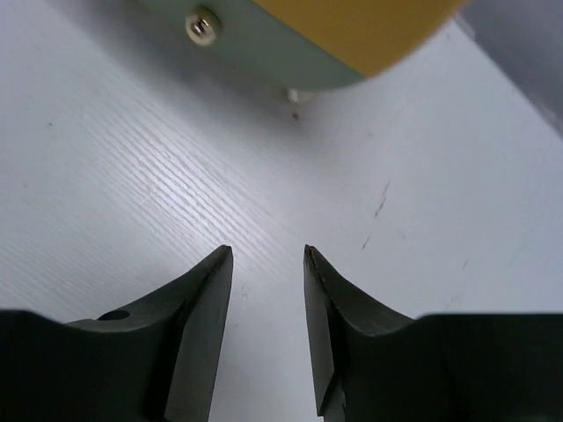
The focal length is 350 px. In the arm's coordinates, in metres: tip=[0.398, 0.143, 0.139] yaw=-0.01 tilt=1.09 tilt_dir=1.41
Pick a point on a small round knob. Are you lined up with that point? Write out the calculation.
Small round knob: at (202, 22)
Going straight down, the gripper lands at: (227, 265)
Error right in the picture ≈ -0.031 m
Error up in the picture ≈ 0.150 m
Picture right, in the arm's axes = (cos(yaw), sin(yaw)) = (cos(-0.01), sin(-0.01)) = (1.000, -0.010)
Picture up, in the arm's axes = (-sin(yaw), cos(yaw)) = (0.010, 1.000)
Move = error right * picture right + error up * picture up = -0.031 * (1.000, -0.010) + 0.150 * (0.010, 1.000) = (-0.029, 0.150) m
New position = tip + move = (0.398, 0.143) + (-0.029, 0.150) = (0.369, 0.293) m
Distance to move = sqrt((-0.029)^2 + 0.150^2) = 0.153 m
Lined up (within 0.02 m)? 0.153 >= 0.02, so no
